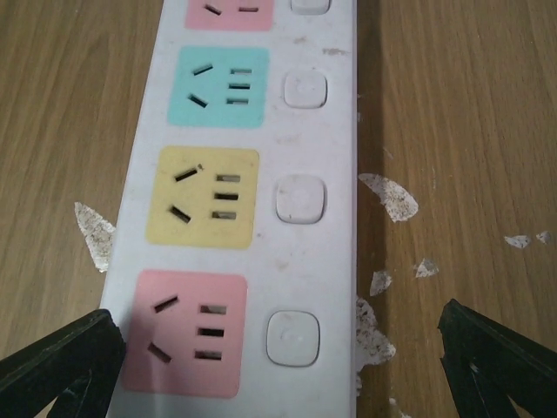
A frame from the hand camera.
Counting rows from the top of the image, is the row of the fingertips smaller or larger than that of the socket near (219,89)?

Larger.

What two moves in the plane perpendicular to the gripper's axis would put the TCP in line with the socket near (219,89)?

Left by 2.2 cm and up by 5.7 cm.

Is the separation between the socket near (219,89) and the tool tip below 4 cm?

No.

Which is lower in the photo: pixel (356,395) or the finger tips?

Pixel (356,395).

